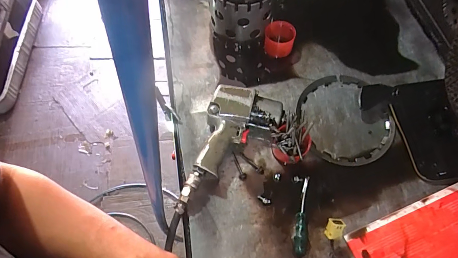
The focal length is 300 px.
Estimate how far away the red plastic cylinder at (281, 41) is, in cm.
68.1
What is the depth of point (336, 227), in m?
0.47
